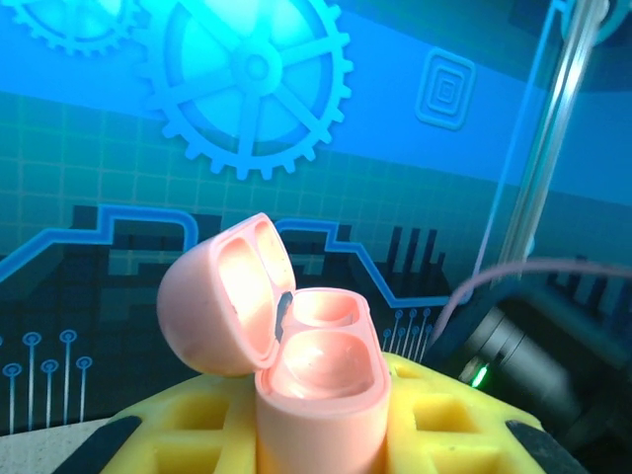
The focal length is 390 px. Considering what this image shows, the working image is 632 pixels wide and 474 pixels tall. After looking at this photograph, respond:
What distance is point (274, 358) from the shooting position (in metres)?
0.069

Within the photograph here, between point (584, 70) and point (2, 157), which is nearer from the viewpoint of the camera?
point (2, 157)

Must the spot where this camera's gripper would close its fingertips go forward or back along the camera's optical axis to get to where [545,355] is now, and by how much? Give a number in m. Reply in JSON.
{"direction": "forward", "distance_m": 0.069}

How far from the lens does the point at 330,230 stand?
61.4 centimetres

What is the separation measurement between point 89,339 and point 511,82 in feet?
2.626

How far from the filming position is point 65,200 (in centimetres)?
43.5

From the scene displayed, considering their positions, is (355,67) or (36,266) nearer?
(36,266)

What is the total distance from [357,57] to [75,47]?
1.165 feet

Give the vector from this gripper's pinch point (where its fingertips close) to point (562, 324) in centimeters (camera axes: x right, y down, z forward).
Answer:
(10.1, 0.2, 6.6)

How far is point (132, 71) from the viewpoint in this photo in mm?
432

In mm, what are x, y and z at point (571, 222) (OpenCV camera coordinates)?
(492, -26, 733)

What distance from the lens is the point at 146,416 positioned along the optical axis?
66 millimetres

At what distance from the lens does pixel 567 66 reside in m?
0.724

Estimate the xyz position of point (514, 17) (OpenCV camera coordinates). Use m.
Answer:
(0.348, -0.383, 0.665)

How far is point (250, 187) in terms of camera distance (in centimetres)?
53.4

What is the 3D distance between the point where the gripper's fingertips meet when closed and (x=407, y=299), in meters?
0.675

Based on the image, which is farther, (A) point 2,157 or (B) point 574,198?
(B) point 574,198

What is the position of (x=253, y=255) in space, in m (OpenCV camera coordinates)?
(-0.013, 0.004, 0.079)

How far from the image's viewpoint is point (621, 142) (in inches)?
26.28

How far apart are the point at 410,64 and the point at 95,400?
66.5 cm

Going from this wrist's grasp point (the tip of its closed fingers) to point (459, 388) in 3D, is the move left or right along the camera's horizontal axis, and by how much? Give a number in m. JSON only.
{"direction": "right", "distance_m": 0.027}

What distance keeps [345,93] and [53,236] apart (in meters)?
0.421

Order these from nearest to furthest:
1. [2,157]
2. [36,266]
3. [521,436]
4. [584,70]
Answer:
1. [521,436]
2. [2,157]
3. [36,266]
4. [584,70]

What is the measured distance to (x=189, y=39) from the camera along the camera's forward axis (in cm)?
44.9

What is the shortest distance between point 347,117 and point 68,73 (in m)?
0.353

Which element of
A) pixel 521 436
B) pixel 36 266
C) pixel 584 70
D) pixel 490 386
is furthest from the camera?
pixel 584 70

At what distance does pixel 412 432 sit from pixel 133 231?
0.483 m
